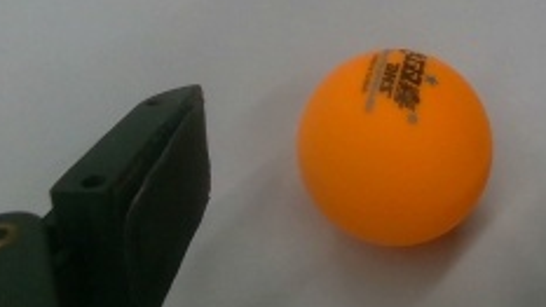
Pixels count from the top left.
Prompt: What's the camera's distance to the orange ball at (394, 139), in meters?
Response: 0.088

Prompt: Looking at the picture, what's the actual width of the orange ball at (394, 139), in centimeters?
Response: 3.7

